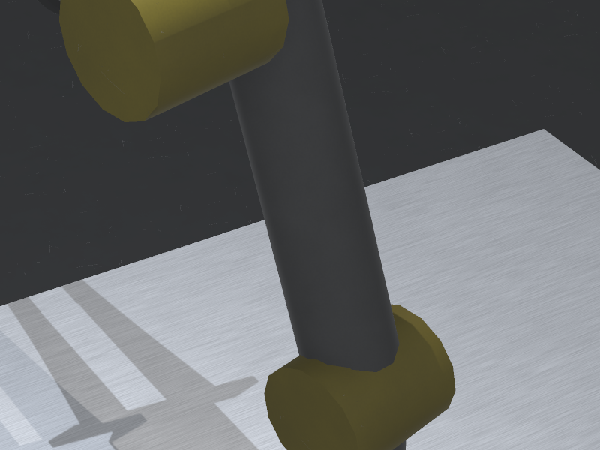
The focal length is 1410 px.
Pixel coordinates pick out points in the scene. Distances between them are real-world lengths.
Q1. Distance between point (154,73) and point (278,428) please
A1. Approx. 8.7 inches.

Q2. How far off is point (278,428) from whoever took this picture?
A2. Approx. 26.9 inches.

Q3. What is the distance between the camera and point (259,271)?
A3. Approx. 39.7 inches.

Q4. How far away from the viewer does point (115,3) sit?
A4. Approx. 21.0 inches.

